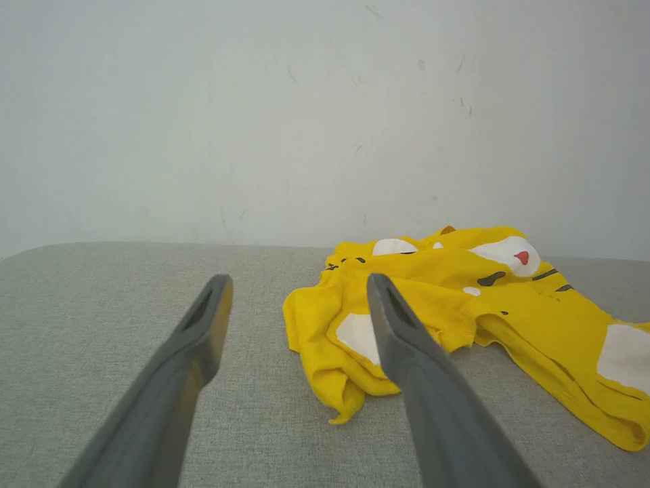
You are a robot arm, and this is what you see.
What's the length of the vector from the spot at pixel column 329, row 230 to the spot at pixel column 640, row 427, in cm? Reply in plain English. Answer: Going straight from the spot at pixel column 329, row 230 to the spot at pixel column 640, row 427 covers 47.4cm.
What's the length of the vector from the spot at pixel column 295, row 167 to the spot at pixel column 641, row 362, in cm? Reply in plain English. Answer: Going straight from the spot at pixel column 295, row 167 to the spot at pixel column 641, row 362 covers 48.2cm.
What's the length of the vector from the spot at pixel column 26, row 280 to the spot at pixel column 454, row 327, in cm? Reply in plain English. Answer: Going straight from the spot at pixel column 26, row 280 to the spot at pixel column 454, row 327 covers 45.8cm.
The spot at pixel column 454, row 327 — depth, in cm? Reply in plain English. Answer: Relative to the camera, the spot at pixel column 454, row 327 sits at a depth of 28.6cm.
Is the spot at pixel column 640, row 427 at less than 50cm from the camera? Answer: Yes
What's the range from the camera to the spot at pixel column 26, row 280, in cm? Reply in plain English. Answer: The spot at pixel column 26, row 280 sits 36.4cm from the camera.
